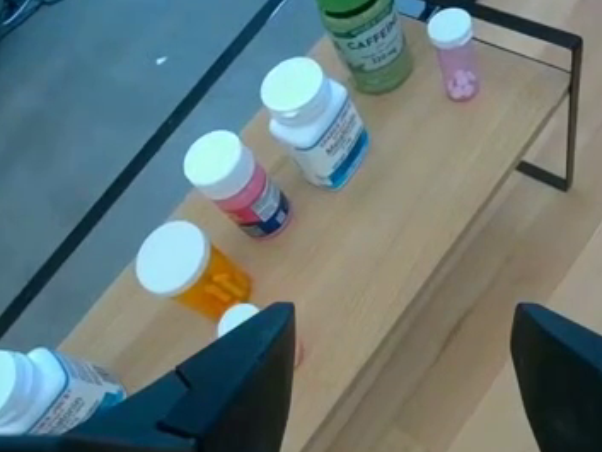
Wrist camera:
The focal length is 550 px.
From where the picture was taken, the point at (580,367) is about eight centimetres away.
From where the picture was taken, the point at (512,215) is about forty-eight centimetres away.
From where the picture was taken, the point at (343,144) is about thirty-six centimetres away.
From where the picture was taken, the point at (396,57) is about thirty-eight centimetres away.
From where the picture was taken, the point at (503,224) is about forty-eight centimetres away.
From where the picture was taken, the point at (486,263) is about forty-seven centimetres away.
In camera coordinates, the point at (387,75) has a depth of thirty-nine centimetres.
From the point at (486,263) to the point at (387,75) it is nineteen centimetres.
